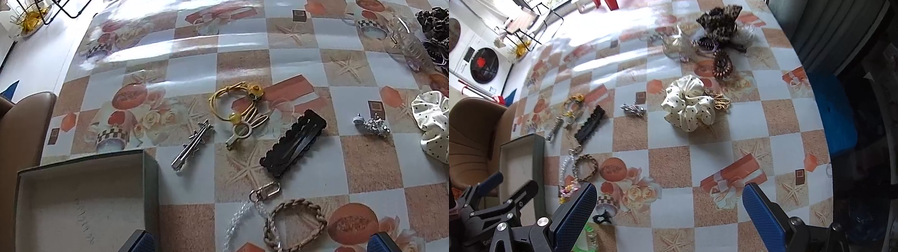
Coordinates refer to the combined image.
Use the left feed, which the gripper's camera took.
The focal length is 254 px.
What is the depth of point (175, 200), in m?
0.243
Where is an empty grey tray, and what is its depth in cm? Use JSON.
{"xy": [51, 183], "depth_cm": 24.1}
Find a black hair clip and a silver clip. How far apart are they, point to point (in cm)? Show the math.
Black hair clip: at (293, 143), depth ≈ 25.5 cm
Silver clip: at (192, 145), depth ≈ 25.5 cm
Gap across the image ≈ 10.4 cm
Depth gap = 25.5 - 25.5 = 0.0 cm
Distance = √(gap across the image² + depth gap²) = √(10.4² + 0.0²) = 10.4 cm
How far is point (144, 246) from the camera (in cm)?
10.1
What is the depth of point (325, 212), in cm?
23.6
